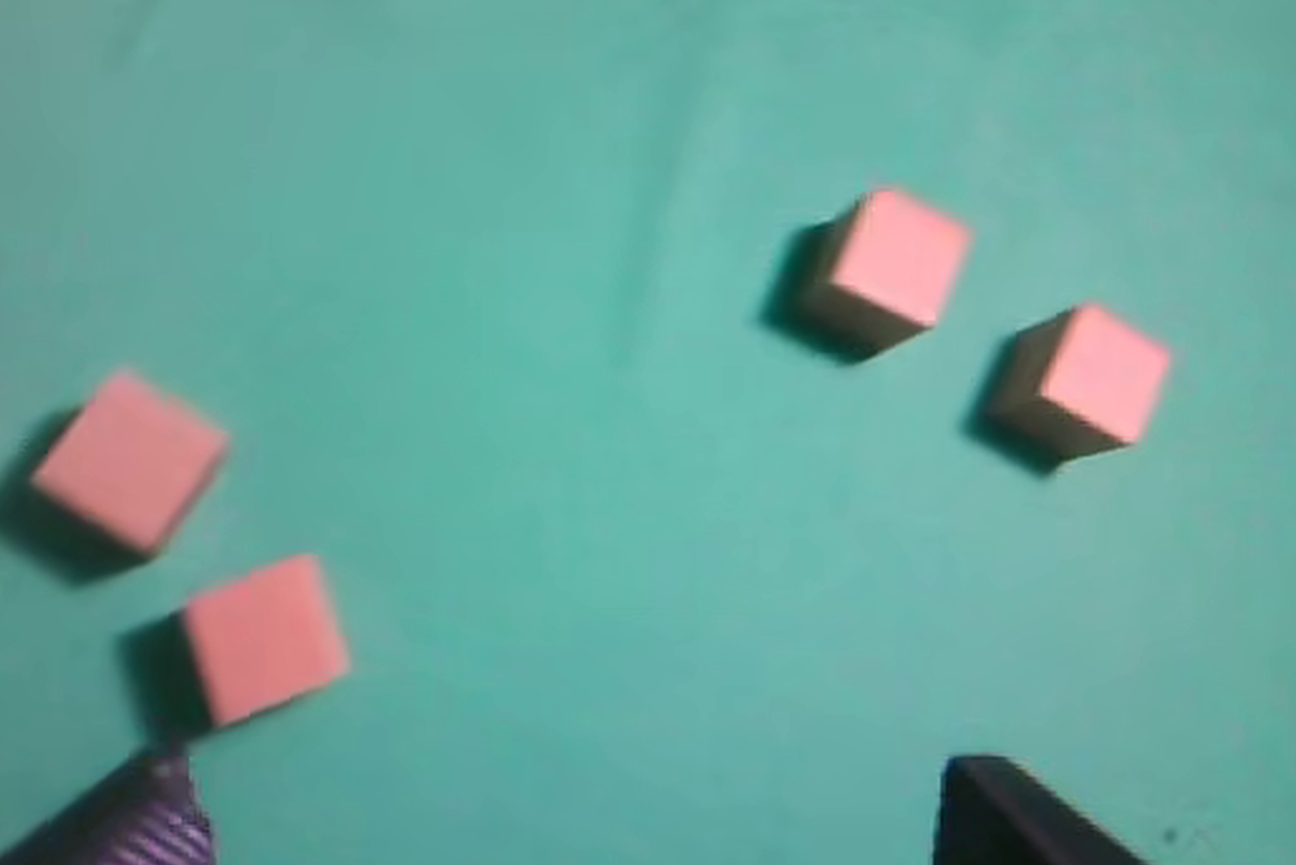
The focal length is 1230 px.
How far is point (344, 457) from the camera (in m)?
0.332
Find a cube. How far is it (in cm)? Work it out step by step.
Location: (137, 457)
Endpoints: (89, 523), (177, 401)
Apparent span = √((177 - 89)² + (523 - 401)²) = 150 px
Actual span ≈ 3.5 cm
Depth = focal length × actual span / apparent span = 1230 × 3.5 / 150 = 28.7 cm
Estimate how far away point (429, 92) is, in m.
0.353
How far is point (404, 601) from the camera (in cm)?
32.8
